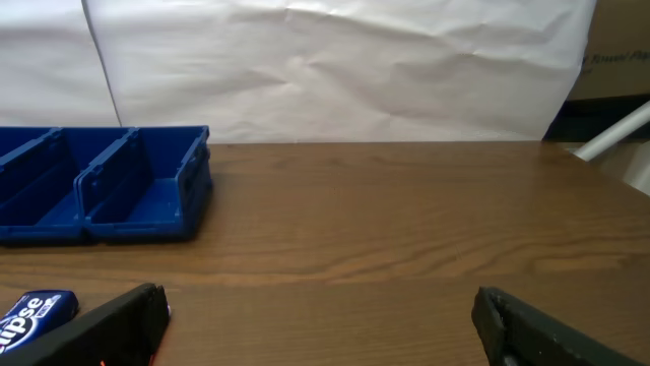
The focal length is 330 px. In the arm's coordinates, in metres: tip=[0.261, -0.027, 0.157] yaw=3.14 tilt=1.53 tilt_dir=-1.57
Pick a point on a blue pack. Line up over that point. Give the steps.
Blue pack: at (46, 308)
Going straight down, the gripper lands: below the image
Error right in the image ≈ -0.219 m
Error up in the image ≈ 0.102 m
Image right, in the arm's axes = (cos(yaw), sin(yaw)) = (cos(3.14), sin(3.14)) = (-1.000, 0.002)
Image up, in the arm's axes = (-sin(yaw), cos(yaw)) = (-0.002, -1.000)
Move = error right · image right + error up · image up = -0.219 · (-1.000, 0.002) + 0.102 · (-0.002, -1.000) = (0.219, -0.102) m
New position = tip + move = (0.261, -0.027) + (0.219, -0.102) = (0.480, -0.129) m
Distance to move = √(0.219² + (-0.102)²) = 0.242 m
Lined up to begin with (within 0.02 m)? 0.242 ≥ 0.02, so no
